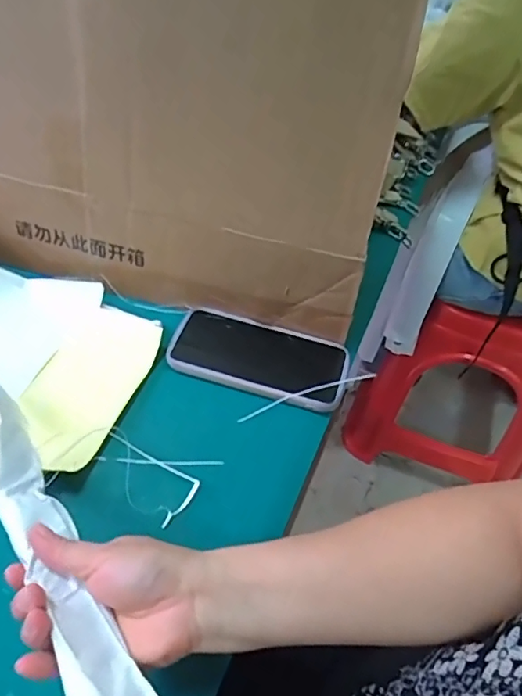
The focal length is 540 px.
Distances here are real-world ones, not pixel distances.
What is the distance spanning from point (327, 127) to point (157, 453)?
30.7 cm

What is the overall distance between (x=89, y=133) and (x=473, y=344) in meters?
0.76

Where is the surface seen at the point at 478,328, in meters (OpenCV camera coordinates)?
(0.390, -0.035, 0.972)

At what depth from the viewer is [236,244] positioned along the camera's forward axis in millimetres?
513

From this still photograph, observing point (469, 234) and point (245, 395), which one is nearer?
point (245, 395)

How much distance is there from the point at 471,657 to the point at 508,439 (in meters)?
0.95

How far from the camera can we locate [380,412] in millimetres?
1222

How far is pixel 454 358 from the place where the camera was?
1.03m

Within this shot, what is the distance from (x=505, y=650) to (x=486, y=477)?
100.6cm

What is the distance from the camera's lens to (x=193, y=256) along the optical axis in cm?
53.8

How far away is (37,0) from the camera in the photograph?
459 mm

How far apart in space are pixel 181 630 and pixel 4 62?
493mm

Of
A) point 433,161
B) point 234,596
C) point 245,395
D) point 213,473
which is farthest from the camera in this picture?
point 433,161

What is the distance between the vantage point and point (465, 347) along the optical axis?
39.57 inches

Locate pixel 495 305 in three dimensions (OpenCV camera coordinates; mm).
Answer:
(399, -72, 927)

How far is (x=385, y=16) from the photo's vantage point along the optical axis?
42.8cm

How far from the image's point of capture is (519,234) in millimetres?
846

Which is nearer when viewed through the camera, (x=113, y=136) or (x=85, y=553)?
(x=85, y=553)

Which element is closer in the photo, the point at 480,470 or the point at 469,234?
the point at 469,234

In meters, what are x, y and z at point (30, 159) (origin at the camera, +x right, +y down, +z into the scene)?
(-0.225, -0.184, 0.530)

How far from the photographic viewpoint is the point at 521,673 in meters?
0.23

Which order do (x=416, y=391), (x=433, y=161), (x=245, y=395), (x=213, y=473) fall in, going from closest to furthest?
(x=213, y=473) → (x=245, y=395) → (x=433, y=161) → (x=416, y=391)

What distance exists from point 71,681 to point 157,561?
2.82 inches
